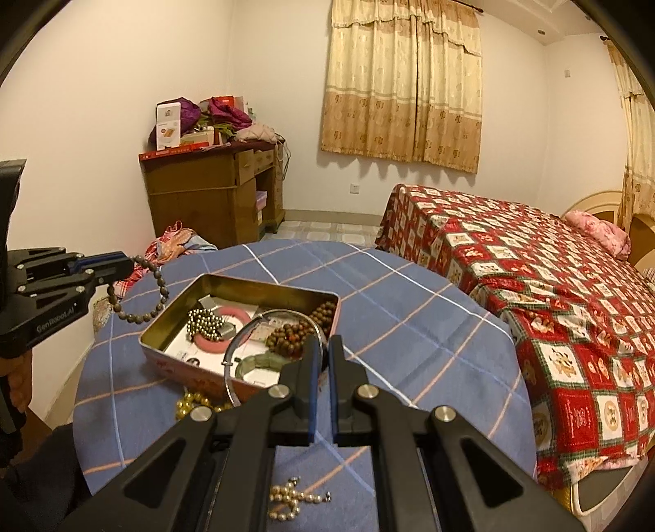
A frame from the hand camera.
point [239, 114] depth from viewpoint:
52.5 inches
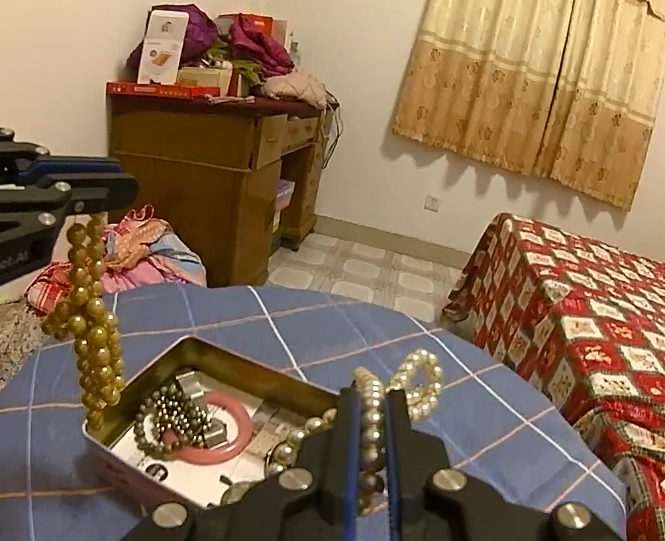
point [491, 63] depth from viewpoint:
73.5 inches
